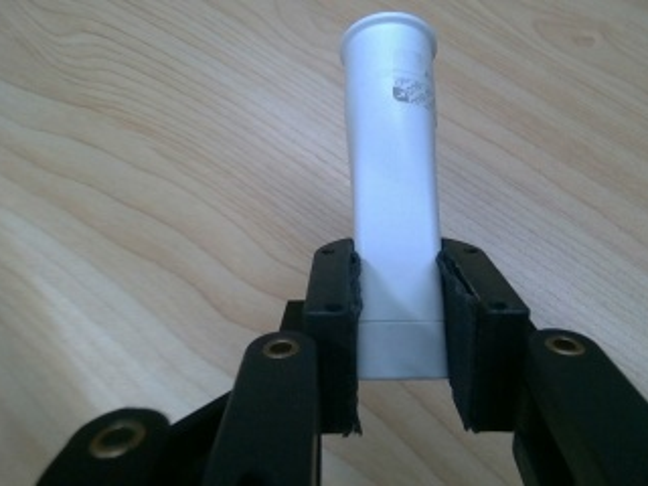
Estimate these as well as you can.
- the point at (476, 150) depth estimate: 17.3 cm
- camera depth of the point at (43, 403): 15.5 cm
- the point at (462, 349) depth: 7.9 cm
- the point at (92, 221) distance to camera: 17.8 cm
- distance from camera to the point at (276, 302): 15.9 cm
- range to the point at (278, 231): 16.9 cm
- the point at (292, 144) distance to camera: 18.2 cm
